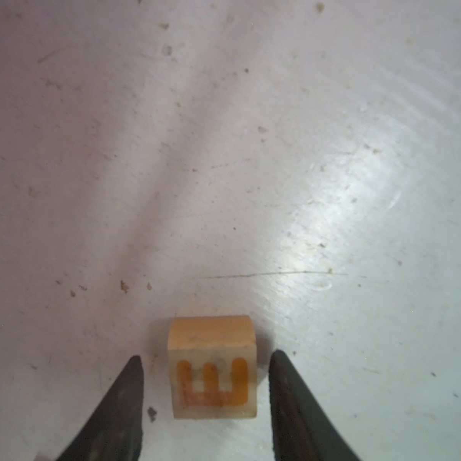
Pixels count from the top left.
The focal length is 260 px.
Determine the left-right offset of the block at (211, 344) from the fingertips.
5 mm to the right

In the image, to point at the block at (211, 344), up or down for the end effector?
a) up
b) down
a)

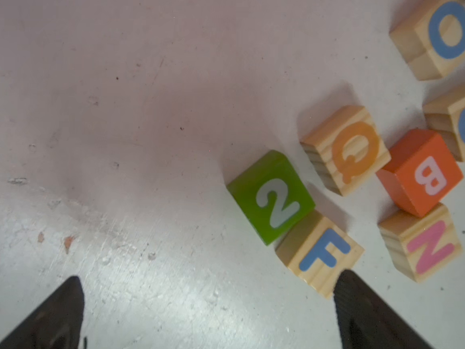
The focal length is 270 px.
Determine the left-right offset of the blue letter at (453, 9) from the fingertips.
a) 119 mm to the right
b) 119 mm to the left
a)

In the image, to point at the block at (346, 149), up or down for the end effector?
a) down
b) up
b)

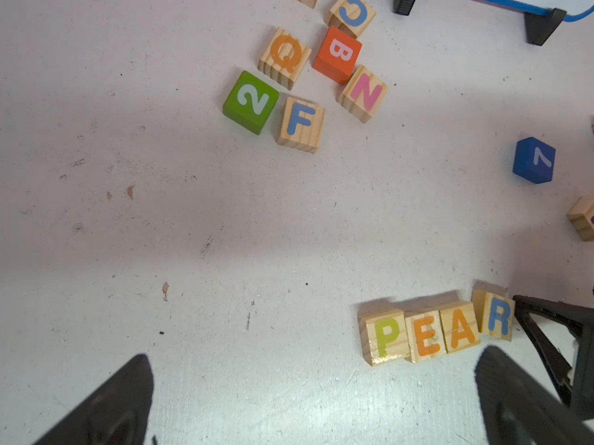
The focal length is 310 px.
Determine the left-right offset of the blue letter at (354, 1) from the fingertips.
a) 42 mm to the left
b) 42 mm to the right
b)

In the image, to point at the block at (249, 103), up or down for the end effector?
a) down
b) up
b)

